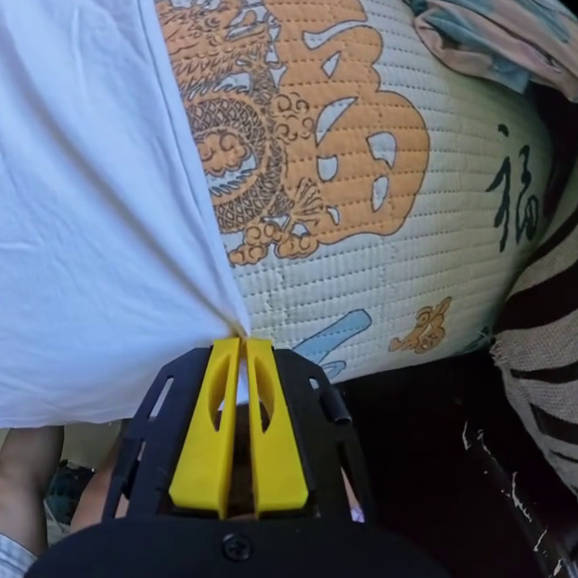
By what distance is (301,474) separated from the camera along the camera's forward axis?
0.186 feet

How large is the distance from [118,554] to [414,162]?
195 mm

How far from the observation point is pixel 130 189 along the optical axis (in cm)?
10.2

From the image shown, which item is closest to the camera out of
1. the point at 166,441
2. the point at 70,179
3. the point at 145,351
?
the point at 166,441

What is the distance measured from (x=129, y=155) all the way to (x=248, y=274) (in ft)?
0.266

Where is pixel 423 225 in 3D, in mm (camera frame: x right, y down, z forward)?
(81, -40, 149)

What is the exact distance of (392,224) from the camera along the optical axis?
5.67 inches

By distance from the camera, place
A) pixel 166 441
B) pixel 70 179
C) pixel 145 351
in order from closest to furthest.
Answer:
pixel 166 441
pixel 70 179
pixel 145 351

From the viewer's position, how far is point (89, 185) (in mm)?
95

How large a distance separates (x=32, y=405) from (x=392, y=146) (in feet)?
0.977

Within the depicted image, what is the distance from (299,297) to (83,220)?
4.62 inches

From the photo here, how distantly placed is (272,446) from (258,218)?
0.330ft

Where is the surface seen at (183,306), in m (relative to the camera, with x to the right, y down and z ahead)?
(-0.053, 0.007, 0.124)

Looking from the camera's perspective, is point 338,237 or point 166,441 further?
point 338,237

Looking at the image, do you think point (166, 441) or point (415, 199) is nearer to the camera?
point (166, 441)

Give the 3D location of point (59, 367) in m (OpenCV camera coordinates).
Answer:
(-0.141, 0.042, 0.115)

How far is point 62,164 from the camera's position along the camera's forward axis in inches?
3.46

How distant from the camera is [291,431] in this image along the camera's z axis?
7.0 cm

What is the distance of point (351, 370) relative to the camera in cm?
18.2

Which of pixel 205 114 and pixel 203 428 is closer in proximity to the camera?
pixel 203 428

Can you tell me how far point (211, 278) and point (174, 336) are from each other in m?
0.037

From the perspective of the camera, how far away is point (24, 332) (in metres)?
0.103

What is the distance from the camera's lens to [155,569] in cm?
2.5
